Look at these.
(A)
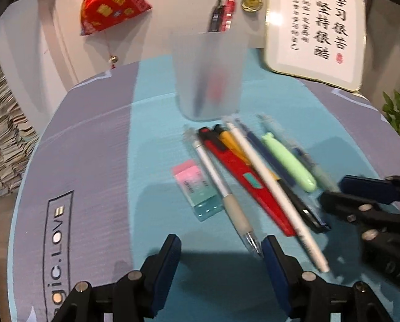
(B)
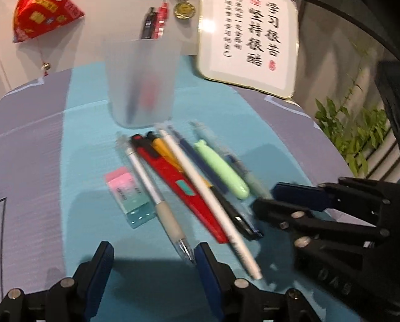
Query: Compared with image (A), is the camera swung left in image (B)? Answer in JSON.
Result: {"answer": "no"}
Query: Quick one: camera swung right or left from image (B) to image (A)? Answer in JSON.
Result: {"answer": "left"}
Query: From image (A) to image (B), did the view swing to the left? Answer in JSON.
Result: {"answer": "no"}
